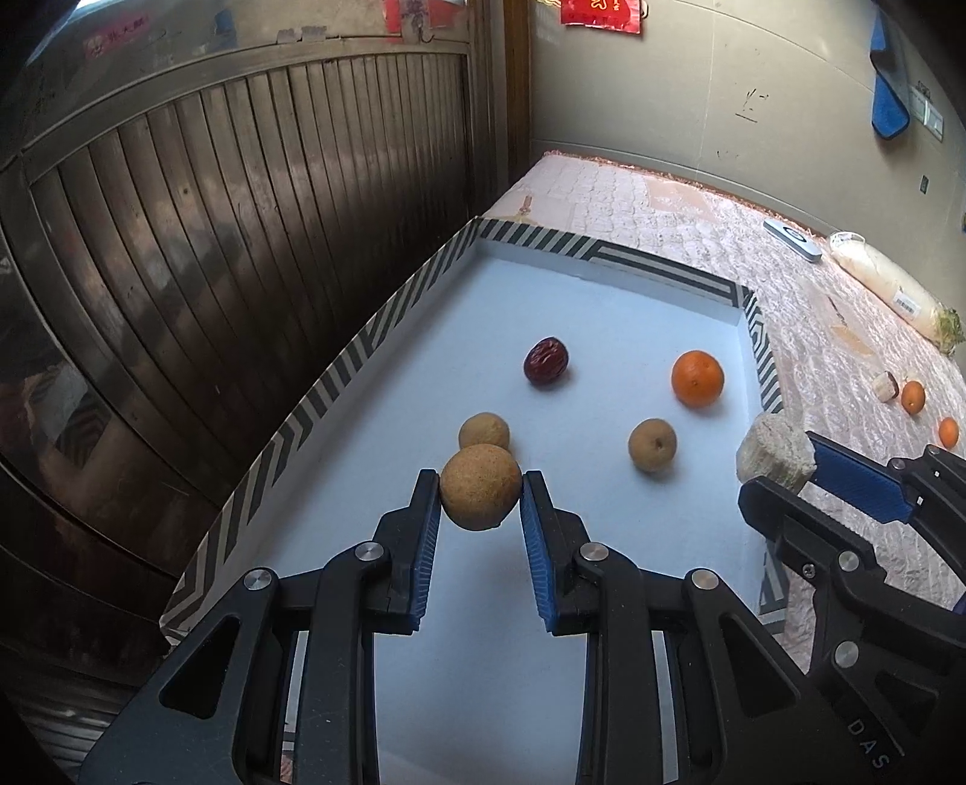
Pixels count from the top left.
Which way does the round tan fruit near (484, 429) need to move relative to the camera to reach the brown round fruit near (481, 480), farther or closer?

closer

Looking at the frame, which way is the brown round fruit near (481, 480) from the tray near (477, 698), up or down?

up

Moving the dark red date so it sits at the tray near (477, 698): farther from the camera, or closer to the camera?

closer

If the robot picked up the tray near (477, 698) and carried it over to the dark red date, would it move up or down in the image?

up

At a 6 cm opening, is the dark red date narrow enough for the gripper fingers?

yes

